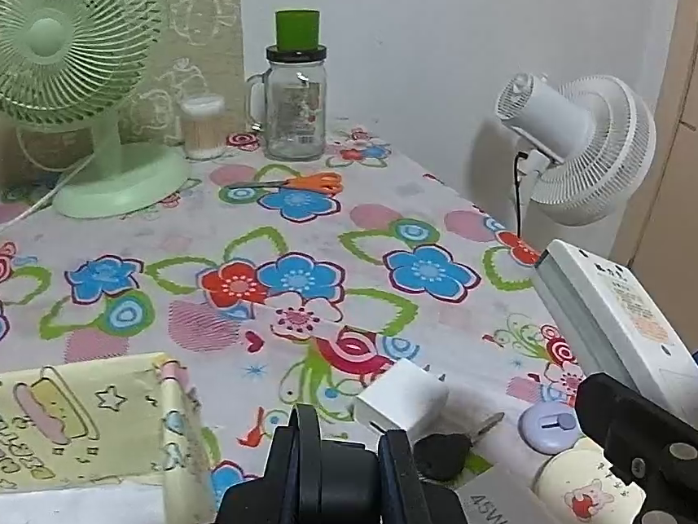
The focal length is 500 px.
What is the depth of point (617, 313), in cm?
13.5
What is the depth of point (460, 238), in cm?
47.4
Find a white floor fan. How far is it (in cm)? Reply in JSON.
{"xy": [582, 142], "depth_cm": 72.4}
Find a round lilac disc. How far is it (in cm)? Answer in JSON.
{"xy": [550, 424], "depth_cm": 29.3}
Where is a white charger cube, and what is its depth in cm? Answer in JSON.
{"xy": [403, 400], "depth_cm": 28.9}
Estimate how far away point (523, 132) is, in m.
0.73
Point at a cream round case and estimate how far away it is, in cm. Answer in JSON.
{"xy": [582, 498], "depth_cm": 25.2}
